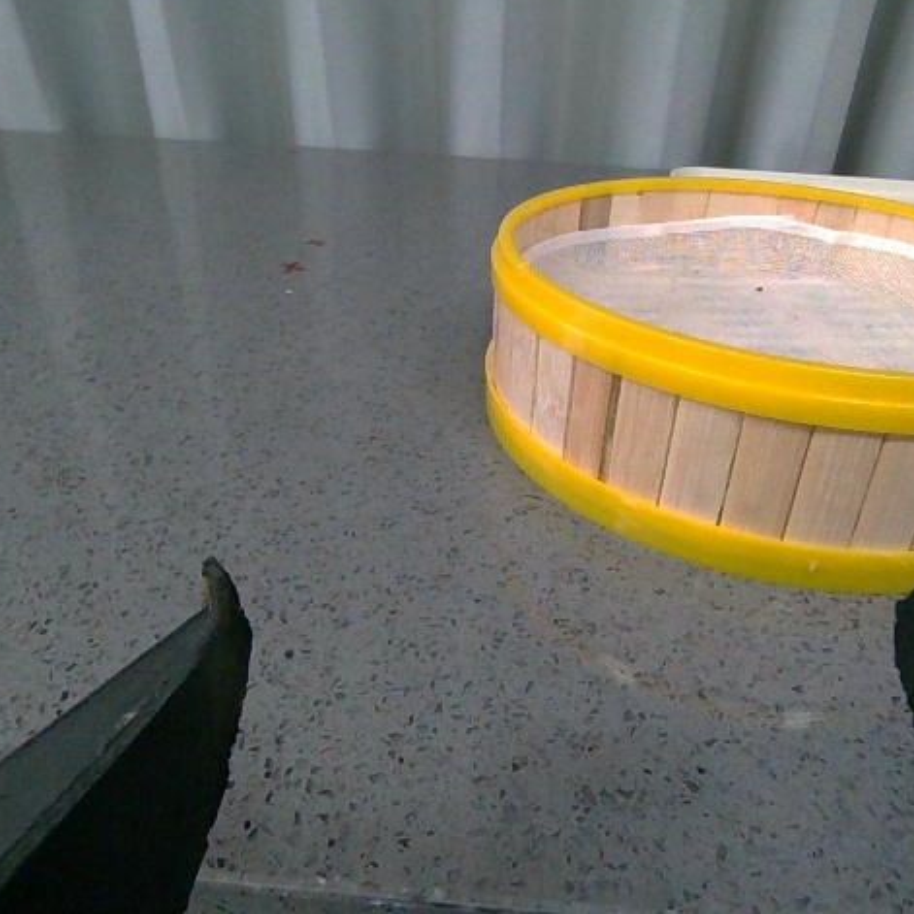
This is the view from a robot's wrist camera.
range to the yellow-rimmed wooden steamer basket seen at column 750, row 462 from gripper tips (inches):
4.9
